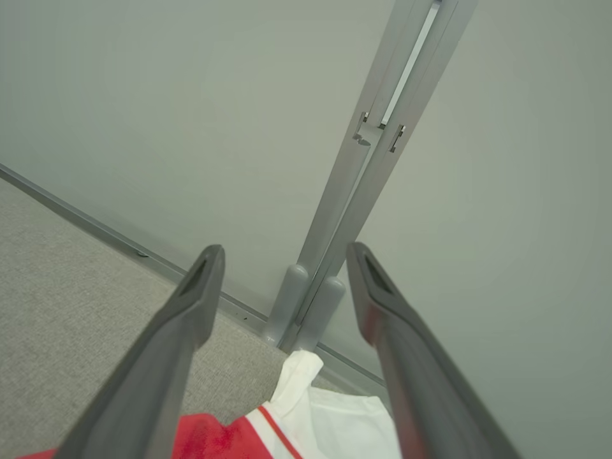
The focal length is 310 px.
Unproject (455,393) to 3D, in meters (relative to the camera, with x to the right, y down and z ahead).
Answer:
(0.028, 0.031, 0.062)

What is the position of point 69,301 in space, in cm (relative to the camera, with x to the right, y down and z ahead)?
(-19.8, 6.1, 24.2)

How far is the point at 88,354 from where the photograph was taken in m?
0.211

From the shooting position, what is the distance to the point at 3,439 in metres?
0.152

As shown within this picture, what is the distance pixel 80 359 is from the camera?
206 millimetres

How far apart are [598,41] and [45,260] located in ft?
1.797

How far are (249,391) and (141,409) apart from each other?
8.47 inches

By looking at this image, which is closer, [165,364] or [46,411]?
[165,364]

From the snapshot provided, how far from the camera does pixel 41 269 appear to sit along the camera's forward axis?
25.7 centimetres

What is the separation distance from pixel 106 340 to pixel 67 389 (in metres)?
0.046

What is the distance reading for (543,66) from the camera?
0.314m

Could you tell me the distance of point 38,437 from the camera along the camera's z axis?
0.525ft

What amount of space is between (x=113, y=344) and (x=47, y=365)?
1.74 inches

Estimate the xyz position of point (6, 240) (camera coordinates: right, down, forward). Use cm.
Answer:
(-28.7, 1.0, 26.8)

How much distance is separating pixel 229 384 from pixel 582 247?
0.405 metres

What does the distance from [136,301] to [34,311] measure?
77 mm

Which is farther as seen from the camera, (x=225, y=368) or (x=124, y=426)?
(x=225, y=368)

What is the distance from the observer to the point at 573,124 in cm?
32.6

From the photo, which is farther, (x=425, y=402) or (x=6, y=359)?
(x=6, y=359)

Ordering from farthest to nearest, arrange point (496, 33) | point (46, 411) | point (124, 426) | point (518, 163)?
point (518, 163)
point (496, 33)
point (46, 411)
point (124, 426)

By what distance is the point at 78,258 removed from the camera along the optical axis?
0.286 metres

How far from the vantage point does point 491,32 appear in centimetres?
31.5

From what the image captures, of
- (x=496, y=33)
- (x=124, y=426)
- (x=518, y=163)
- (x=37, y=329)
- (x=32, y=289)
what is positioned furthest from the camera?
(x=518, y=163)
